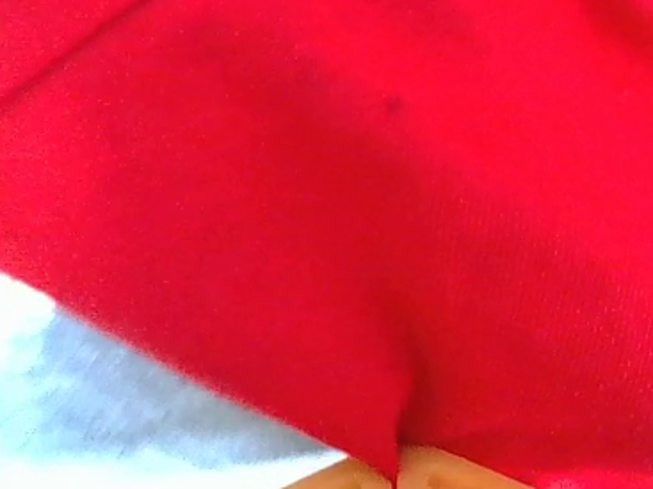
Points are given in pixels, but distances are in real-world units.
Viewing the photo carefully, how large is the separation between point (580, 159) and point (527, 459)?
43 millimetres

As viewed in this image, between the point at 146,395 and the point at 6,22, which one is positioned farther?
the point at 146,395

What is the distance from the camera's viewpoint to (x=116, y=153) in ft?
0.264

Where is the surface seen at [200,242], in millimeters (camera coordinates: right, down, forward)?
(-15, 0, 85)

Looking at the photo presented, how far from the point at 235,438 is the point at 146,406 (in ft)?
0.044

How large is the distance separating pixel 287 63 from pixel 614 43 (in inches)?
1.54

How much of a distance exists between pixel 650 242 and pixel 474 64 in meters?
0.034

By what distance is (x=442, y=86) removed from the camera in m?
0.080

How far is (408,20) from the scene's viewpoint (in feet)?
0.254

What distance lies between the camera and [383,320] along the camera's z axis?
0.297 ft

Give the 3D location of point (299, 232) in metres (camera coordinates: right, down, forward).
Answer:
(-0.003, -0.002, 0.086)

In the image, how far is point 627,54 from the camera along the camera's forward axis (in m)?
0.080

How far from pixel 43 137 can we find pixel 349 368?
46 millimetres

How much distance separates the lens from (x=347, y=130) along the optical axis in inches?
3.17

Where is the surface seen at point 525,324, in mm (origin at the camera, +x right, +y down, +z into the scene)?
(26, 10, 89)

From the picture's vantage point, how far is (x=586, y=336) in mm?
88

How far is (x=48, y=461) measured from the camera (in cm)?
9.7

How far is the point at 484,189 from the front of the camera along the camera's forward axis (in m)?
0.083

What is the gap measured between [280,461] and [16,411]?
0.036 m
